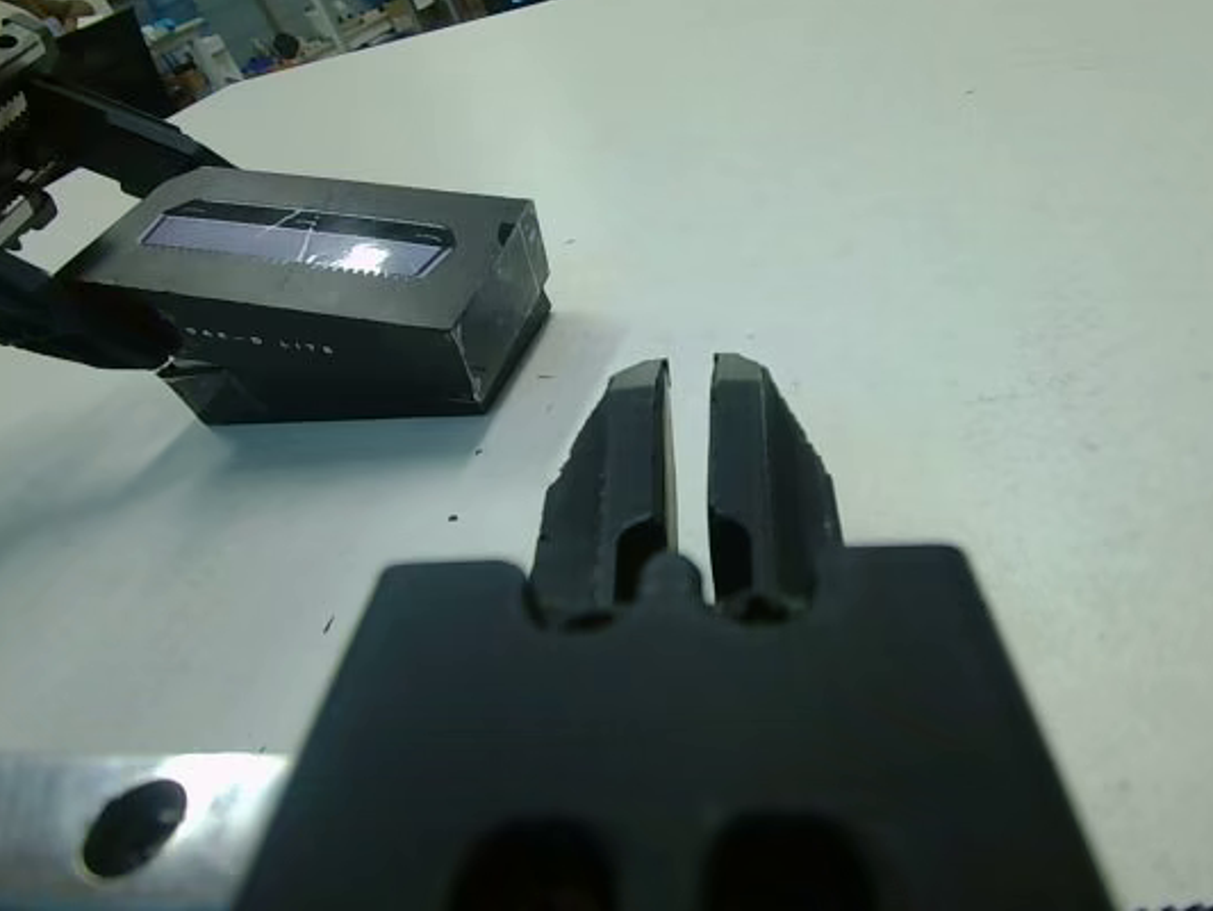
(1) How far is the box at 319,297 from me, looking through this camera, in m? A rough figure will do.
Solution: Approximately 0.17 meters.
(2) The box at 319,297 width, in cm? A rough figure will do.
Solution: The box at 319,297: about 7 centimeters.
